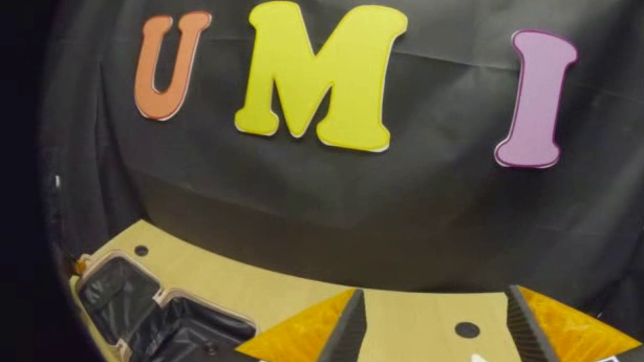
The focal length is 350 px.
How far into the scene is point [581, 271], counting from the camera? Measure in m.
0.691 m
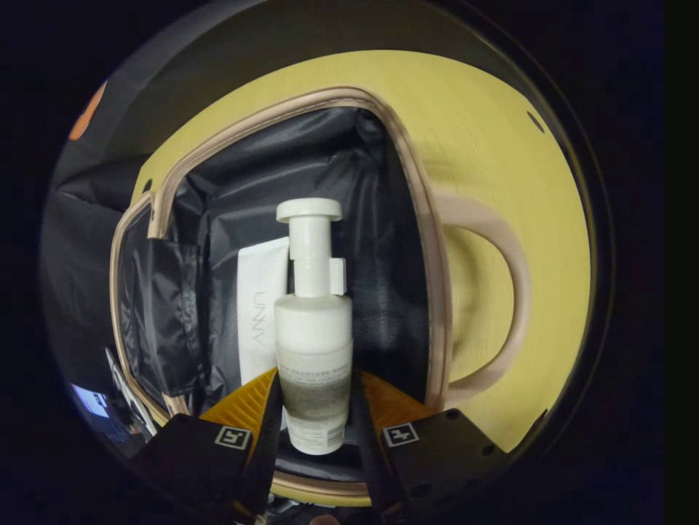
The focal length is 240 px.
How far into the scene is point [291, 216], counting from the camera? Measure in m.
0.100 m
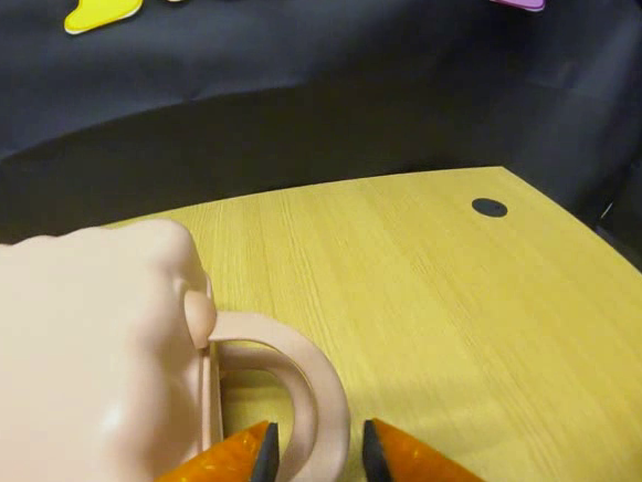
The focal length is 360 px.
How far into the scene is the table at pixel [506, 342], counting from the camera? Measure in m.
0.264 m
